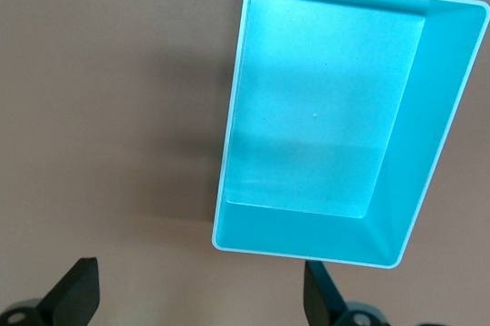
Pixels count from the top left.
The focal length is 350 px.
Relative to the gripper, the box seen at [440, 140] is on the right.
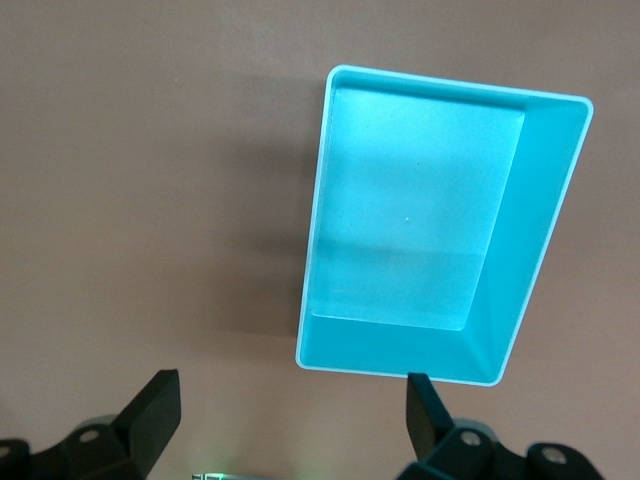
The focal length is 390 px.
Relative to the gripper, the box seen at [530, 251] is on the right.
